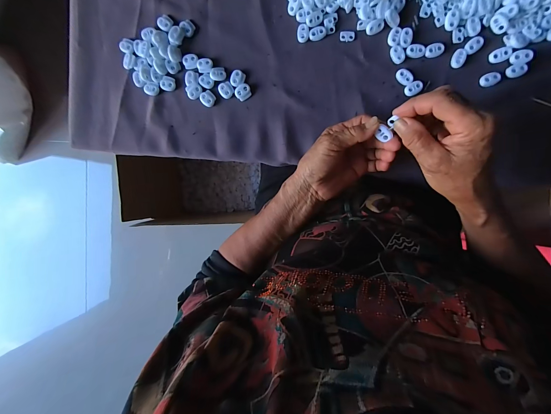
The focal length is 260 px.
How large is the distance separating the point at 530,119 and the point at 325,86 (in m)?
0.255

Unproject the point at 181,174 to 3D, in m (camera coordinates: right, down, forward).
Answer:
(-0.337, -0.118, 0.920)

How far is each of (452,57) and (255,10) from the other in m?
0.262

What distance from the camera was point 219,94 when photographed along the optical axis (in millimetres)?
356

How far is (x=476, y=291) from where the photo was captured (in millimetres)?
228

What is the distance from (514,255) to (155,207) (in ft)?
2.636

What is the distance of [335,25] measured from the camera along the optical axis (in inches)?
13.13

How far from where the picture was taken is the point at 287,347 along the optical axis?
7.37 inches

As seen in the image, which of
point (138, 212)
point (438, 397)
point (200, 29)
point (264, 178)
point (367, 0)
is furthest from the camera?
point (138, 212)

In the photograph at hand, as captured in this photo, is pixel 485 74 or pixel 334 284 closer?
pixel 334 284

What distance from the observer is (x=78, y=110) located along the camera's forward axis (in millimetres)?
383

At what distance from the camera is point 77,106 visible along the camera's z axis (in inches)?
15.06

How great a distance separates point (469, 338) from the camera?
195 mm

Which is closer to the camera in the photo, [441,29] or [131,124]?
[441,29]

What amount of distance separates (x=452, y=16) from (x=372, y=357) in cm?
39.4

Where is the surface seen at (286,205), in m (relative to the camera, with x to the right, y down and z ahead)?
(0.013, -0.002, 0.313)

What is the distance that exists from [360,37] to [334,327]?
34.7cm

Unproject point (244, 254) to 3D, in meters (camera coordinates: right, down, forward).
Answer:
(-0.040, 0.062, 0.333)

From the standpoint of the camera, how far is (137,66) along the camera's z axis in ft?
1.195

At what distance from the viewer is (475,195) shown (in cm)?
23.2

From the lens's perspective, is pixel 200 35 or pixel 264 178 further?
pixel 264 178

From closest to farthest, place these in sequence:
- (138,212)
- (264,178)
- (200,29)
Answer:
(200,29)
(264,178)
(138,212)

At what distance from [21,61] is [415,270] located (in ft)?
4.727
